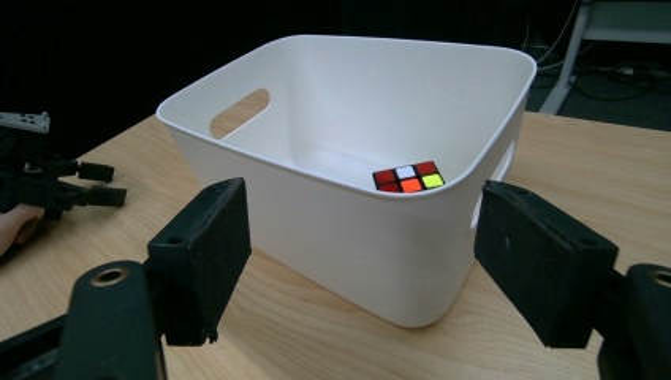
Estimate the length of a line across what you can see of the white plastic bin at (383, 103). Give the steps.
Real size ≈ 22.1 cm
Opposite edges: (285, 264), (370, 39)
Size in the image = sqrt((370 - 285)^2 + (264 - 39)^2) = 241 px
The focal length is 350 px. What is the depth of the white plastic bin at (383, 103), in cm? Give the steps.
Distance = focal length * real size / size in the image = 350 * 22.1 / 241 = 32.1 cm
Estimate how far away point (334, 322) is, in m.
0.275
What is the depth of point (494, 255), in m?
0.094
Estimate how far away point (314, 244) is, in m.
0.239
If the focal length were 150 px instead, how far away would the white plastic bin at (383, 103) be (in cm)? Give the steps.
Distance = focal length * real size / size in the image = 150 * 22.1 / 241 = 13.8 cm
